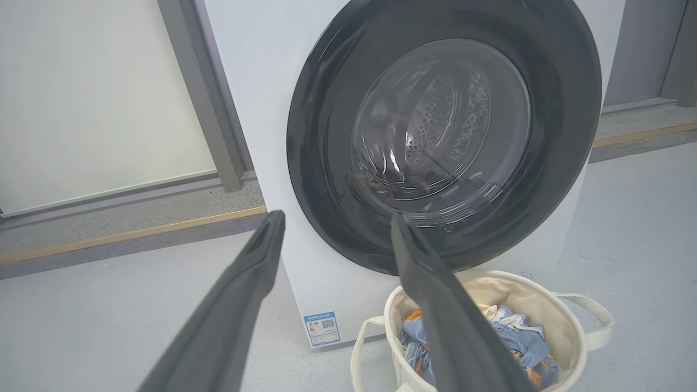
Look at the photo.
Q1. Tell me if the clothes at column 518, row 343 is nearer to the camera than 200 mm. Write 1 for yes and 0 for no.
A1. 0

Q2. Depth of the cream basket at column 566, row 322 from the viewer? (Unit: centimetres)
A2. 41.0 cm.

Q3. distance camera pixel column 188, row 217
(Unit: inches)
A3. 41.8 in.

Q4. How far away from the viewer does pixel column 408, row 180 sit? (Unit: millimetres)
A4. 473 mm.

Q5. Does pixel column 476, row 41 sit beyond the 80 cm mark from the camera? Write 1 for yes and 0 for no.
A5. 0

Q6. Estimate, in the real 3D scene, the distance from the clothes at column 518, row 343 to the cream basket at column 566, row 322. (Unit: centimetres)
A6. 8.2 cm.

